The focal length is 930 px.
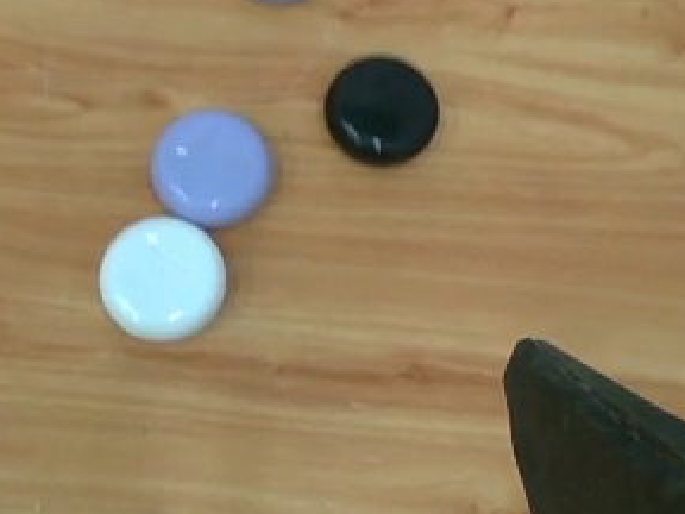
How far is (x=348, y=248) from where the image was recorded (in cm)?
39.0

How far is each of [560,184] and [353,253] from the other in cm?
10.0

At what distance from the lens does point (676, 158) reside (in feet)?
1.415

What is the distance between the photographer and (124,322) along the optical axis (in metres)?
0.350

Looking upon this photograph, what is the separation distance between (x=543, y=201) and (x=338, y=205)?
0.091 metres

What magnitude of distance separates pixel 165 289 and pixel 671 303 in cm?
21.8

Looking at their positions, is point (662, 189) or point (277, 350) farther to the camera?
point (662, 189)

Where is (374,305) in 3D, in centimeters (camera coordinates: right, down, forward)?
(1.3, 2.0, 38.5)

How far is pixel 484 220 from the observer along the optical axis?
405 millimetres

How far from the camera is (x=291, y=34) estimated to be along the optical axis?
41.3cm

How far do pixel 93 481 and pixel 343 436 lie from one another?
0.098m

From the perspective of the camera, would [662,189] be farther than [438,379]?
Yes

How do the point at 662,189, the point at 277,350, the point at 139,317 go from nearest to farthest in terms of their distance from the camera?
the point at 139,317 < the point at 277,350 < the point at 662,189

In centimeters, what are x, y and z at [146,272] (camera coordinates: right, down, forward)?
(-7.6, 0.6, 35.1)

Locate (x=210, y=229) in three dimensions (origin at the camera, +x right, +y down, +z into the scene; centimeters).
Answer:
(-5.4, -1.1, 37.5)

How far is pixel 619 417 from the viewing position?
0.371 feet

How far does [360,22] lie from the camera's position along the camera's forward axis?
1.380ft

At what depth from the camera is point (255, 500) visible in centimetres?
35.5

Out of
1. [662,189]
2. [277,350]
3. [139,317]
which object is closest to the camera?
[139,317]

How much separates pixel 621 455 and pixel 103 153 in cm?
31.2

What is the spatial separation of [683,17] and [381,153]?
17.6 centimetres

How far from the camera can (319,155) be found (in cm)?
39.9
